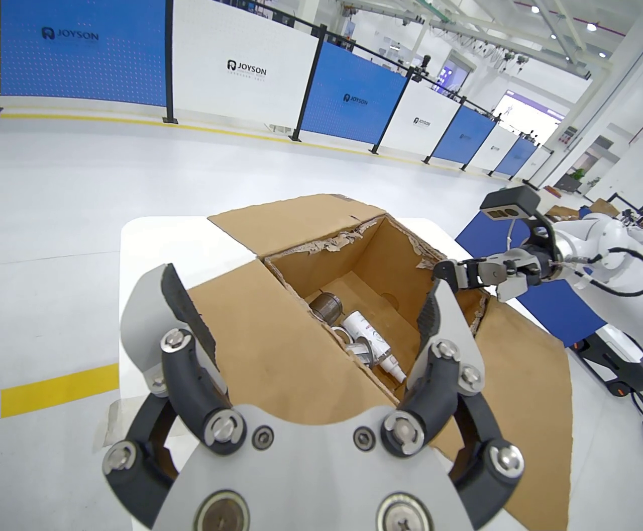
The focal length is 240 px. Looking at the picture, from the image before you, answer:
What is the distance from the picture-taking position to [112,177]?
60.51 inches

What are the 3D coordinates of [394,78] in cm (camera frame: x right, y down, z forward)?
(109.6, -256.2, 307.0)

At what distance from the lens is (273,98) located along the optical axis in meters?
2.664

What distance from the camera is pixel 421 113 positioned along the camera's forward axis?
3652 mm

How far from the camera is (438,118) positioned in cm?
384.4

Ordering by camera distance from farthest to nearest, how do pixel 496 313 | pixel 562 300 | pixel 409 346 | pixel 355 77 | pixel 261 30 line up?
pixel 355 77
pixel 261 30
pixel 562 300
pixel 409 346
pixel 496 313

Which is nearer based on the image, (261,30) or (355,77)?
(261,30)

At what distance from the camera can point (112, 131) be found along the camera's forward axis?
1923mm

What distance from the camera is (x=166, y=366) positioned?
0.071 metres

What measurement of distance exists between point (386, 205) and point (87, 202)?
98.40 inches

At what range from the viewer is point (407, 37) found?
417.0cm

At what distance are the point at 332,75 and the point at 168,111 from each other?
73.85 inches

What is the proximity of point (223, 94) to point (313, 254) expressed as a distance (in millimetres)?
2929

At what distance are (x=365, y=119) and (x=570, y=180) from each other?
20.427 feet

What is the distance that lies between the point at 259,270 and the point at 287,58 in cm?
312.8

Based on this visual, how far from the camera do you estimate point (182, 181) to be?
173.1 cm

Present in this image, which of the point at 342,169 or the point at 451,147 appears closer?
the point at 342,169

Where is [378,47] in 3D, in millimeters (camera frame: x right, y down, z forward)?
(1199, -4035, 4113)

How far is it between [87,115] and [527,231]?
328.4cm

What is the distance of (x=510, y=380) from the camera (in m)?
0.248

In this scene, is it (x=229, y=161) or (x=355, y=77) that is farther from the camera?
(x=355, y=77)

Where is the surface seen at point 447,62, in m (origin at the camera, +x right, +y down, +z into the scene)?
(2.706, -4.151, 4.470)

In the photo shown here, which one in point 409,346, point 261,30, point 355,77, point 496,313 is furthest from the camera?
point 355,77
